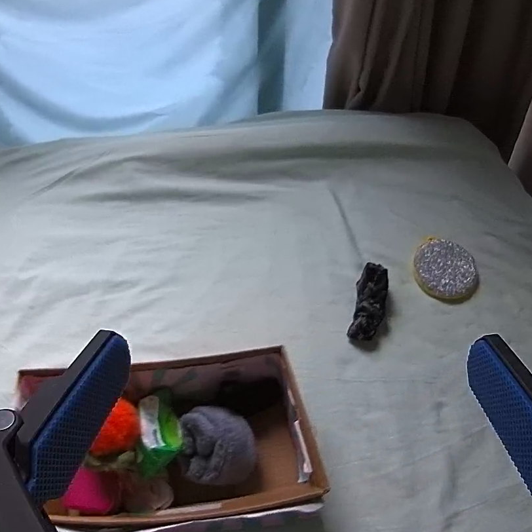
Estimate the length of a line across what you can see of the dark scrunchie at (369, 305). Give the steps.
Actual span: about 11.8 cm
Edge pixels: (362, 347), (378, 263)
Span in pixels = sqrt((378 - 362)^2 + (347 - 263)^2) = 86 px
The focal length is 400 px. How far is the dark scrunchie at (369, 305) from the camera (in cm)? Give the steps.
Distance from the camera = focal length * actual span / span in pixels = 400 * 11.8 / 86 = 54.9 cm
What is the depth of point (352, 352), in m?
0.51
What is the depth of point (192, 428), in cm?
36.4
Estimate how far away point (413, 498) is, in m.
0.37
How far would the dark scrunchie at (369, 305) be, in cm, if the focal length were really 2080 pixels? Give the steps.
Distance from the camera = focal length * actual span / span in pixels = 2080 * 11.8 / 86 = 285.4 cm
